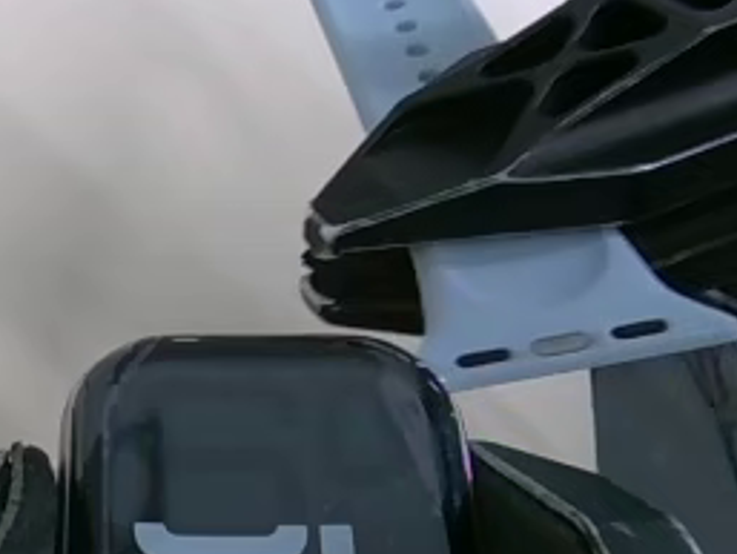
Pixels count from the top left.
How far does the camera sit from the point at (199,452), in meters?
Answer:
0.092 m
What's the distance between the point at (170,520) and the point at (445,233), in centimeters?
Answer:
4.3 cm
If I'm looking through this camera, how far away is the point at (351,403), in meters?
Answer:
0.098 m
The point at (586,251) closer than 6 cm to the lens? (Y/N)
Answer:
N
